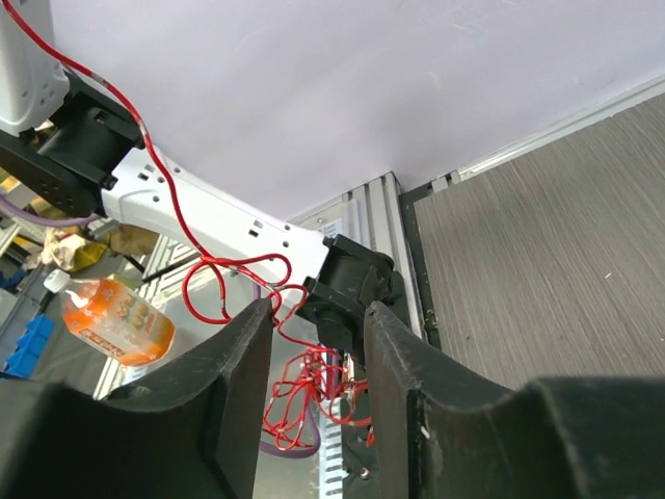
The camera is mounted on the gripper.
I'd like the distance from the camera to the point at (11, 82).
About 30.0 cm
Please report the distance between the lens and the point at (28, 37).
About 29.1 cm
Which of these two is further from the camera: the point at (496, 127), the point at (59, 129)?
The point at (496, 127)
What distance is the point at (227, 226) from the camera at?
About 38.7 cm
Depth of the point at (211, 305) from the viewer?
About 74.8 cm
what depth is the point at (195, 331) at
About 72.5 cm
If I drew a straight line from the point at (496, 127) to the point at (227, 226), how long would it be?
About 45.5 cm
